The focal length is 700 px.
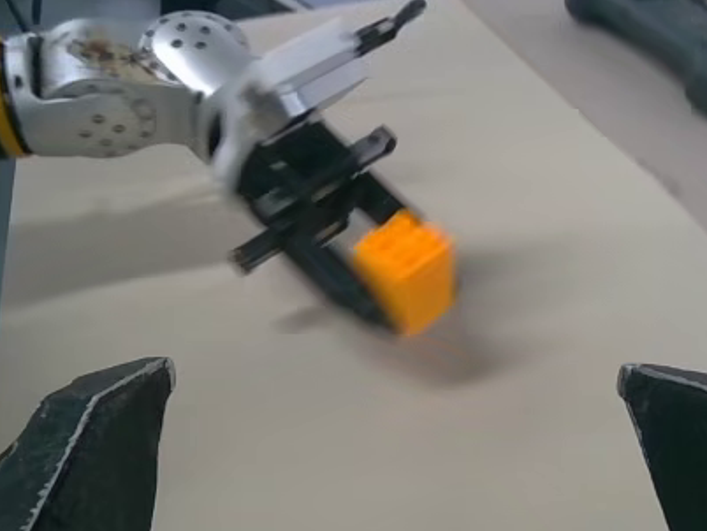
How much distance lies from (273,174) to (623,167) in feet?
0.785

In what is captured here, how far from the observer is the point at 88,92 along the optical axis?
342 millimetres

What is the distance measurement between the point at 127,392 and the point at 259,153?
24.2 centimetres

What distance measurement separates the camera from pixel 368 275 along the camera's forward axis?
0.986 feet

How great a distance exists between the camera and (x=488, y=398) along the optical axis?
306 mm

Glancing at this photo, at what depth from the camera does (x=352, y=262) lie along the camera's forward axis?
0.313 metres

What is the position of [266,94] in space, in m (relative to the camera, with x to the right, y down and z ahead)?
(-0.037, -0.073, 0.304)

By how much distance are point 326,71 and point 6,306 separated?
21.3 centimetres

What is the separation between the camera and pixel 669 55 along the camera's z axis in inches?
20.33

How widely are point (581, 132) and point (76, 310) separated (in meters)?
0.336

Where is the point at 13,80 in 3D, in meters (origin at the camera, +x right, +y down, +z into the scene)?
(-0.165, -0.090, 0.340)

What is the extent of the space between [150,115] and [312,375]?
15.4 centimetres

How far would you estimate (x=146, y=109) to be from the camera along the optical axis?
351 mm

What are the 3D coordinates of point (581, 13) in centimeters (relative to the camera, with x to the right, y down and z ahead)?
(19.1, -21.1, 59.8)

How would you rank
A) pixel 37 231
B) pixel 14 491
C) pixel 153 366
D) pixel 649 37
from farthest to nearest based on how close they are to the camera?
1. pixel 649 37
2. pixel 37 231
3. pixel 153 366
4. pixel 14 491

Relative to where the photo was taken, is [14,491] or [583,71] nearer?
[14,491]

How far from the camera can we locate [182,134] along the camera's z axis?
362mm

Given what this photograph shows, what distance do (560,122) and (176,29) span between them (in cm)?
26.2

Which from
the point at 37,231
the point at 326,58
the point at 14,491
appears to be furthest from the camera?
the point at 37,231

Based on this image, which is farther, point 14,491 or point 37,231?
point 37,231

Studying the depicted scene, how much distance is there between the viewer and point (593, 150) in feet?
1.492

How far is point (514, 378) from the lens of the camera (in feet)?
1.030
